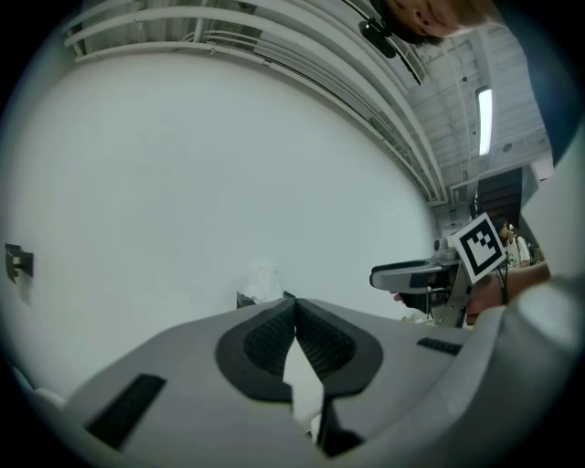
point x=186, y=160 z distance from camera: 37 cm
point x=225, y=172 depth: 44 cm
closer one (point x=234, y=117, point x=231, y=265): point x=231, y=265
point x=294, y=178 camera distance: 59 cm
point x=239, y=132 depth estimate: 49 cm
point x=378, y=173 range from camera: 108 cm
